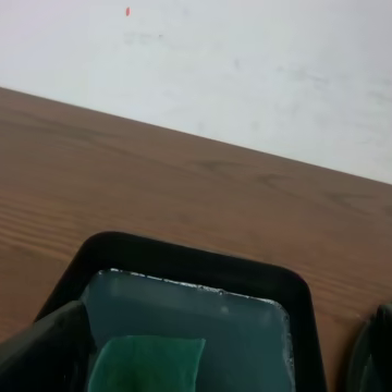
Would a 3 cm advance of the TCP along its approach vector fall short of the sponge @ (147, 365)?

Yes.

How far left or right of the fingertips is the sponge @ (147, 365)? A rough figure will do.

Roughly 0.05 m left.

